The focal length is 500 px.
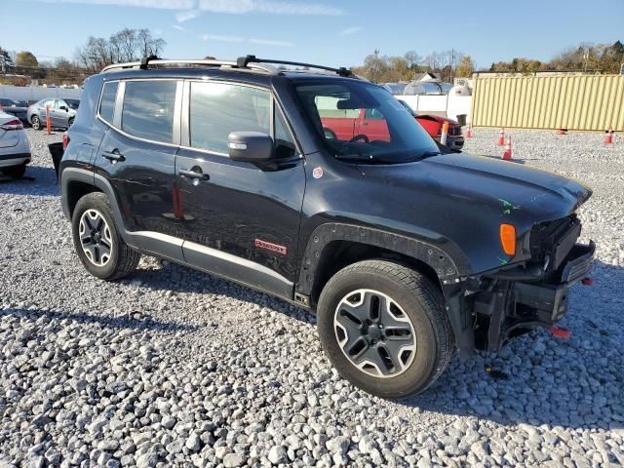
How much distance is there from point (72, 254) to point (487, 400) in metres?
4.58

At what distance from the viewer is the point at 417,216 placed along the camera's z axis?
9.17 feet

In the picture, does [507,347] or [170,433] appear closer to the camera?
[170,433]

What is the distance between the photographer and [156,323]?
4027mm

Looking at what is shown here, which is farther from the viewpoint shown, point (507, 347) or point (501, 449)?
point (507, 347)

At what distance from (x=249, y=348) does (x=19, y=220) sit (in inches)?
198

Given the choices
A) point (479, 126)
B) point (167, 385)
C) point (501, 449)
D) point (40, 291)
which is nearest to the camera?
point (501, 449)

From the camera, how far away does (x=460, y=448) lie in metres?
2.70

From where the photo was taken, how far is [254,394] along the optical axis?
3.12m

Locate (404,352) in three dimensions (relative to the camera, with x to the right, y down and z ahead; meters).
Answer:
(0.55, 0.70, 2.98)

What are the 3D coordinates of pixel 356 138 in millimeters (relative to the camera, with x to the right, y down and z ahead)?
(309, -662, 3500)

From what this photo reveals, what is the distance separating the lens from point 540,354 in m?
3.66

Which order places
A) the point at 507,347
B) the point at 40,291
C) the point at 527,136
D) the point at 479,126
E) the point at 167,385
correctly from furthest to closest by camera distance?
the point at 479,126, the point at 527,136, the point at 40,291, the point at 507,347, the point at 167,385

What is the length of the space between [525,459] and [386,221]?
1448mm

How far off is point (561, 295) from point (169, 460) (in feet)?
7.58

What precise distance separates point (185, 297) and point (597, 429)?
327 cm

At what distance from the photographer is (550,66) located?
69.1 m

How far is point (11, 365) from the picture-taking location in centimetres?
338

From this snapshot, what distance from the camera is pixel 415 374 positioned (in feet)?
9.55

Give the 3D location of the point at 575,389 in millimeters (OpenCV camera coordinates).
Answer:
(1711, 1009, 3262)

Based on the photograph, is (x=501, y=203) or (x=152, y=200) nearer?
(x=501, y=203)

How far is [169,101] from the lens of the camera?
4027mm

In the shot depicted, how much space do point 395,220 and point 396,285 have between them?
0.36 meters
